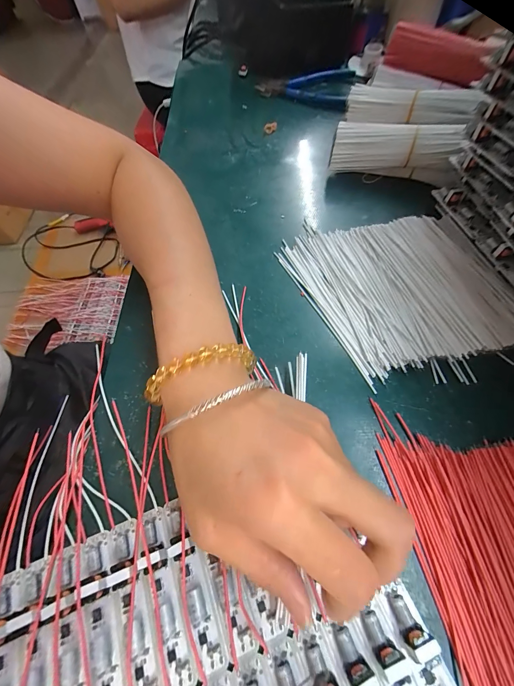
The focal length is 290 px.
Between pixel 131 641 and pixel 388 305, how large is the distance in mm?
245

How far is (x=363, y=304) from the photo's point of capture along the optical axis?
0.225m

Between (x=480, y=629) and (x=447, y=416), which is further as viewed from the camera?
(x=447, y=416)

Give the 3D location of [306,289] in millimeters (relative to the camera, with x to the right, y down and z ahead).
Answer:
(42, -45, 243)

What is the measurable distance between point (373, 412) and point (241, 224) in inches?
8.64

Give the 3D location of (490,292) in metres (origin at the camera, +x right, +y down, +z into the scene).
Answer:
(0.181, -0.039, 0.222)

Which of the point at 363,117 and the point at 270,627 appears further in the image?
the point at 363,117

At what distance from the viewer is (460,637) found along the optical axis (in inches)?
5.19

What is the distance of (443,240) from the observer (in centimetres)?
25.0

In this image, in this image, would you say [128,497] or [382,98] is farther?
[382,98]

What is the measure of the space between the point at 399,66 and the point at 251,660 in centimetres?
46.2

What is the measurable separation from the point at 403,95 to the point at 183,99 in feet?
2.216

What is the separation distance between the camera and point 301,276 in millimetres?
252

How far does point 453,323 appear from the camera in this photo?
0.206 meters

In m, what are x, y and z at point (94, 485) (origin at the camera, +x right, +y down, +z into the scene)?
(-0.098, 0.085, 0.172)

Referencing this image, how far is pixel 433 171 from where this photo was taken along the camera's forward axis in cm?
27.3

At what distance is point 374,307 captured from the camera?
221 millimetres

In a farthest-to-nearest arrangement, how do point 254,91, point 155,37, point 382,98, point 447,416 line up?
point 155,37 > point 254,91 > point 382,98 > point 447,416

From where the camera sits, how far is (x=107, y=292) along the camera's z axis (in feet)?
2.084

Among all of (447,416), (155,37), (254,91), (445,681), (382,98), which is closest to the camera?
(445,681)

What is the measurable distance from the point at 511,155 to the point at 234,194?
0.764ft

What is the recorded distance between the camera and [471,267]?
23.5 cm

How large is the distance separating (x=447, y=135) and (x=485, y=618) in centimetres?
33.8
